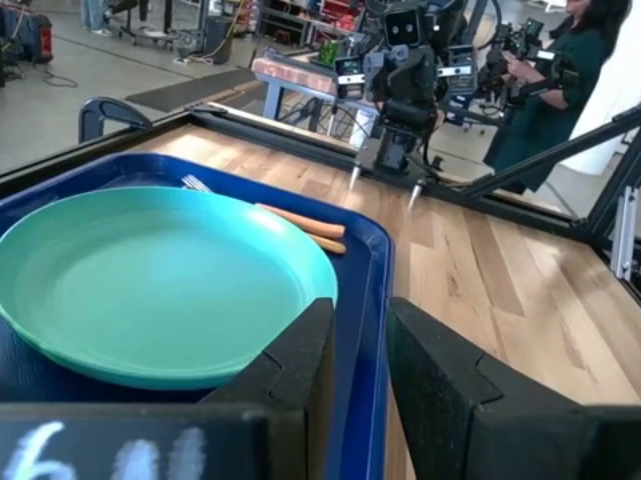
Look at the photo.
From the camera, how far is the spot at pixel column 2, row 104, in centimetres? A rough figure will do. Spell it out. Two hundred ninety-seven centimetres.
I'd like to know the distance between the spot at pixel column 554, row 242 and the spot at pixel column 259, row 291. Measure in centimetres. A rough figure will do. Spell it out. Fifty-five centimetres.
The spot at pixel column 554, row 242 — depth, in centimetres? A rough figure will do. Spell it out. Seventy-one centimetres.
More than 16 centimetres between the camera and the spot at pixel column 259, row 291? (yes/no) Yes.
